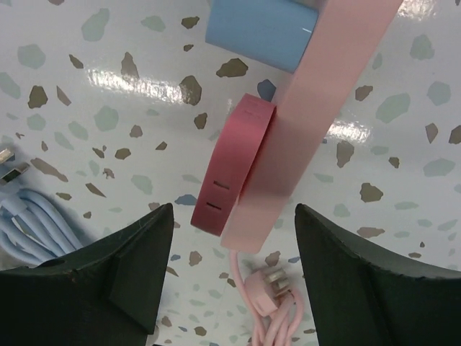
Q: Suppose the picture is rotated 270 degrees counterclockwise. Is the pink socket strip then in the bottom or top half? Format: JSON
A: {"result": "bottom"}
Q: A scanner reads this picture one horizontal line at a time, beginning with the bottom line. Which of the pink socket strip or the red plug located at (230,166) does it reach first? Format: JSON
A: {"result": "the red plug"}
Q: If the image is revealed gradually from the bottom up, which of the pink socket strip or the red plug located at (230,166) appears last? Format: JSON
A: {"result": "the pink socket strip"}
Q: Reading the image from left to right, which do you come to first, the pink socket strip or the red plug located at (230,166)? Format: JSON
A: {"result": "the red plug"}
